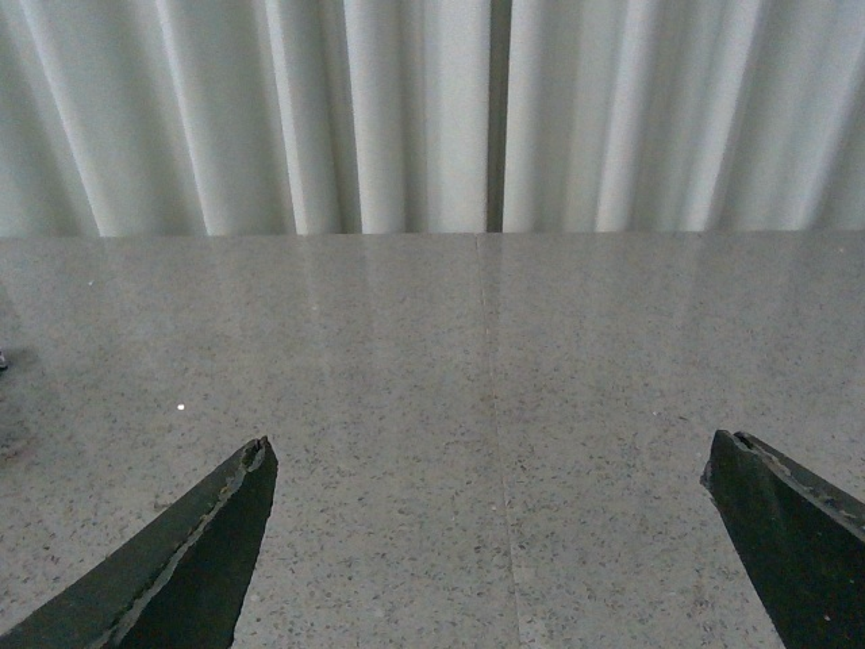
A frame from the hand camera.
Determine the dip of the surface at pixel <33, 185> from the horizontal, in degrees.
89°

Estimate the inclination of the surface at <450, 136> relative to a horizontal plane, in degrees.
89°

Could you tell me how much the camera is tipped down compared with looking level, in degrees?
30°

